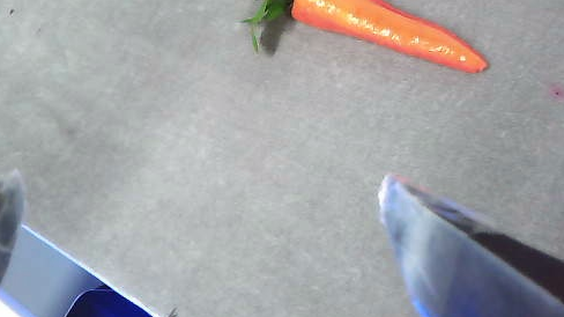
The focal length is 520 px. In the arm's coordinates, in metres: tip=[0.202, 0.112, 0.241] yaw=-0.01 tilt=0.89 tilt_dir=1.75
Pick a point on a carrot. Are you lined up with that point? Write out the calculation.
Carrot: pixel (383, 19)
Where the gripper would land if lowered vertically: (285, 299)
Error right in the picture: about 0.082 m
Error up in the picture: about 0.176 m
Picture right, in the arm's axes = (cos(yaw), sin(yaw)) = (cos(-0.01), sin(-0.01)) = (1.000, -0.010)
Picture up, in the arm's axes = (-sin(yaw), cos(yaw)) = (0.010, 1.000)
Move = error right * picture right + error up * picture up = 0.082 * (1.000, -0.010) + 0.176 * (0.010, 1.000) = (0.084, 0.175) m
New position = tip + move = (0.202, 0.112) + (0.084, 0.175) = (0.286, 0.287) m
Distance to move = sqrt(0.084^2 + 0.175^2) = 0.194 m
Lined up (within 0.02 m)? 0.194 >= 0.02, so no
